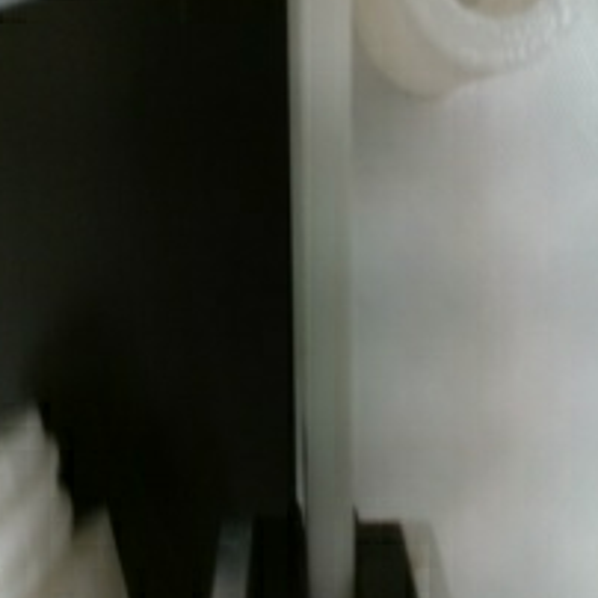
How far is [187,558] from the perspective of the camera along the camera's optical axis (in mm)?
140

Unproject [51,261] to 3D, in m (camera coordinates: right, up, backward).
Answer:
(-0.067, 0.006, -0.127)

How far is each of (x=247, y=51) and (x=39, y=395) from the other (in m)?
0.079

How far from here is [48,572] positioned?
0.121 meters

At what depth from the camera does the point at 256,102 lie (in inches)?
5.04

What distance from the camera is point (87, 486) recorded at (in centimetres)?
13.5

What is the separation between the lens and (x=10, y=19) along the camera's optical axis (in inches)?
4.72

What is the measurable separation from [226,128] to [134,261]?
0.033m

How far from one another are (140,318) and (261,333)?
34mm

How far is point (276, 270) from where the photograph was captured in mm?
133

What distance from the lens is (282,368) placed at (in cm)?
13.7

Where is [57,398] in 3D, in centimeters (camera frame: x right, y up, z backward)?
(-6.8, -1.6, -13.1)

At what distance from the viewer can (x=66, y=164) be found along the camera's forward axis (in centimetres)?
12.5

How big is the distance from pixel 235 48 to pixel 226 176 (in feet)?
0.063

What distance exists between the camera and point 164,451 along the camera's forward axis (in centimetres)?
13.6

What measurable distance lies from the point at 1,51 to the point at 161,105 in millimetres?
41

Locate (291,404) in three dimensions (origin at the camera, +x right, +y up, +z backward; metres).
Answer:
(-0.002, -0.018, -0.138)
